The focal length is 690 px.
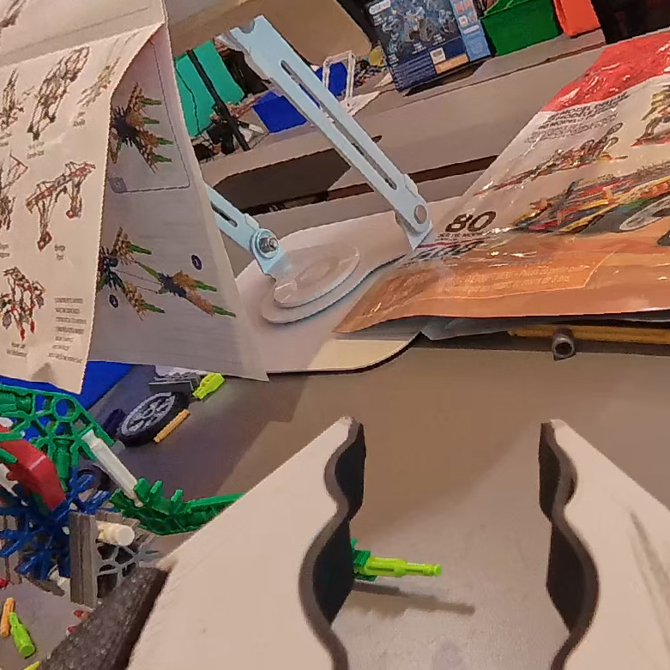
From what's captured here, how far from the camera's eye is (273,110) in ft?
8.80

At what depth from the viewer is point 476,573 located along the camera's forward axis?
0.699ft

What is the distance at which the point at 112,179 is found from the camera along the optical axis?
0.37 m

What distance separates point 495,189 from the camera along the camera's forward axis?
453 millimetres

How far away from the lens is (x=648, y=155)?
14.78 inches

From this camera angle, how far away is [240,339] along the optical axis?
0.35 meters

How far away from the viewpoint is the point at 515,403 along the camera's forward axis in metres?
0.28

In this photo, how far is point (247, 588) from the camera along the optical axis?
88 millimetres
